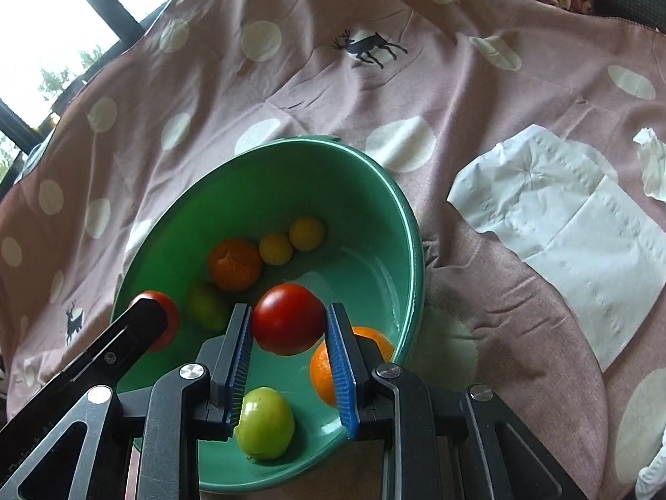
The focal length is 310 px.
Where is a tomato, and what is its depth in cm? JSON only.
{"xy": [289, 317], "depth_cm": 11.2}
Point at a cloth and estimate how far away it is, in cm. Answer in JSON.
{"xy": [238, 64], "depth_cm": 43.2}
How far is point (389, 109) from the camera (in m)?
0.285
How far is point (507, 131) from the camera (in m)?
0.205
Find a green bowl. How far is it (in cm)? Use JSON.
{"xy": [368, 265], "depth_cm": 19.5}
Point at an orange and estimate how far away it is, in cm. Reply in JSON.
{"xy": [233, 262], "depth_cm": 22.9}
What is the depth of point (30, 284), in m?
0.515
